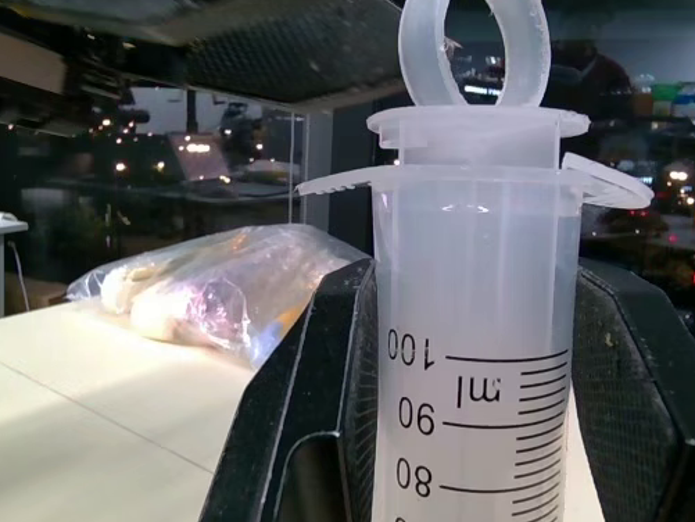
est. distance point [687, 365] to the syringe @ [473, 332] - 3 cm.
point [493, 493] depth from viewpoint - 8 cm.
which nearer point [269, 61] or point [687, 365] - Point [687, 365].
the syringe @ [473, 332] camera depth - 8 cm.
point [158, 308] depth (from camera) - 53 cm.
depth at point [473, 297] - 8 cm.
3D distance between point [269, 61] and point [566, 342] - 7 cm.
